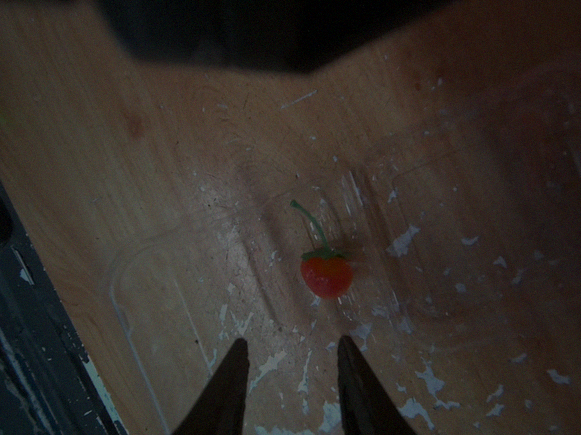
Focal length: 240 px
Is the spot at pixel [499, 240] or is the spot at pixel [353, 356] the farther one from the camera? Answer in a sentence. I think the spot at pixel [499, 240].
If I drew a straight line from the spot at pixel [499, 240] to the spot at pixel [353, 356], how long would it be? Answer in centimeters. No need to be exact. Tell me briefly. Roughly 10 centimetres.
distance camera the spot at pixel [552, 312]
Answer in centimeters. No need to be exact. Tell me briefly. Looks like 12 centimetres.
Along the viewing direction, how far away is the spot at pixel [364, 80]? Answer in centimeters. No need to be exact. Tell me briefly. Roughly 13 centimetres from the viewpoint.
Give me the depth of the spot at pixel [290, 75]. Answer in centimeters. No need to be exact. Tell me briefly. 13 centimetres from the camera.
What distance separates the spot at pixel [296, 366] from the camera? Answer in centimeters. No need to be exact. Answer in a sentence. The camera is 15 centimetres from the spot at pixel [296, 366].
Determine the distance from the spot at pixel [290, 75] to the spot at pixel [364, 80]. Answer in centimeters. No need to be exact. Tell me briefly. roughly 4 centimetres
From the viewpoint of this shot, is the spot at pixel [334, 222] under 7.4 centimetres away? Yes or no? no
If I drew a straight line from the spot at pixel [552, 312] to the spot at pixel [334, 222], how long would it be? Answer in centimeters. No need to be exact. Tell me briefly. Best guess: 12 centimetres.
